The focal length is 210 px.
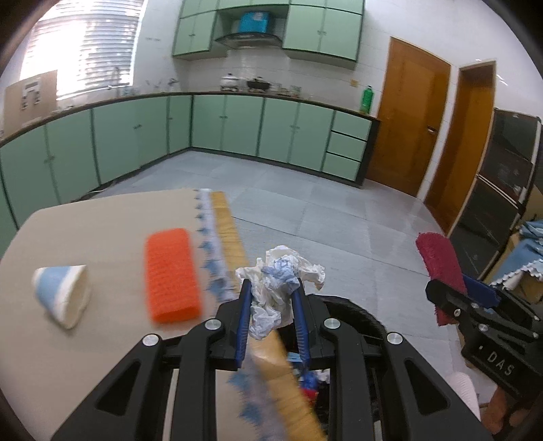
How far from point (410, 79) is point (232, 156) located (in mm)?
2432

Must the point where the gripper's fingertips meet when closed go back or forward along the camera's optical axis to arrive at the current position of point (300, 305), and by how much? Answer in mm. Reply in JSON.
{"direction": "back", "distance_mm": 37}

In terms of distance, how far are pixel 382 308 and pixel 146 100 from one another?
7.821 feet

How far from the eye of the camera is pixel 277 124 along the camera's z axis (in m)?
1.932

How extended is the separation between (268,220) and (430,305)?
43.91 inches

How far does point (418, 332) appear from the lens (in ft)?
2.331

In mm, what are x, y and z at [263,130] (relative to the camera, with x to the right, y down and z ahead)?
(-91, -1060, 2006)

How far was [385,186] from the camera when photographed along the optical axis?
2.287m

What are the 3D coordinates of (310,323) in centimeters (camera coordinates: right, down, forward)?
(1.6, 3.9, 7.9)

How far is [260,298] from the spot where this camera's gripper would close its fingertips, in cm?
2.1

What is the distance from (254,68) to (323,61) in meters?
0.882

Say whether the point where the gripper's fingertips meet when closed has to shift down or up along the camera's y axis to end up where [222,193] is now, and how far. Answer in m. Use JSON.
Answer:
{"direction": "up", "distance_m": 0.116}

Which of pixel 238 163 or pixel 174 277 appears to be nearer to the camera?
pixel 174 277

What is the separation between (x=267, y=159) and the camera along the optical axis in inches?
85.70

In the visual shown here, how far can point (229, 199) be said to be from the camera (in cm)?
143.7

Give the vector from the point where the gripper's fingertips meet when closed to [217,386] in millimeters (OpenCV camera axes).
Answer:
(-48, 103, 10)

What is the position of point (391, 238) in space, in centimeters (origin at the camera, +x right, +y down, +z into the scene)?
(86.0, 5.8, 132.4)

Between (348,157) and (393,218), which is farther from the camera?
(348,157)

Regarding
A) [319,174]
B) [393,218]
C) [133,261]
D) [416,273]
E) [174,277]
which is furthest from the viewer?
[319,174]

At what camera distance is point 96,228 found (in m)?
0.272

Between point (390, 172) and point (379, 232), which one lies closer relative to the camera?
point (379, 232)

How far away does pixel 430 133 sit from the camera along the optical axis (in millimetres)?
1813

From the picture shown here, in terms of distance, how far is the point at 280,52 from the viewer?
6.081 ft

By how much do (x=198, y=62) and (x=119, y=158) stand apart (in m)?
1.951

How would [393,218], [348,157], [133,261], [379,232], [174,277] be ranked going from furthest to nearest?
[348,157], [393,218], [379,232], [133,261], [174,277]

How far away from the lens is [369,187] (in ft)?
6.953

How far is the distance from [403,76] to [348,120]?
3.748 ft
